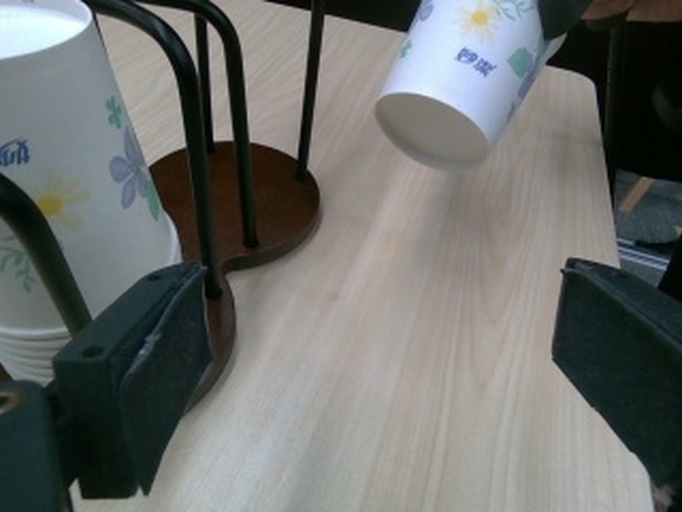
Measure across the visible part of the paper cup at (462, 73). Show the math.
Real span: about 5.3 cm
Edge pixels: (407, 38), (517, 108)
Apparent span = sqrt((517 - 407)^2 + (108 - 38)^2) = 130 px
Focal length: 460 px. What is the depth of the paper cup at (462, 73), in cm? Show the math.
Distance = focal length * real span / apparent span = 460 * 5.3 / 130 = 18.8 cm
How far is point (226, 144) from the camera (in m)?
0.303
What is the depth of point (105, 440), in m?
0.066
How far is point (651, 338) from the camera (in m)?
0.069
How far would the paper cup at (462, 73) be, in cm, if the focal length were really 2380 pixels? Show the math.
Distance = focal length * real span / apparent span = 2380 * 5.3 / 130 = 97.0 cm
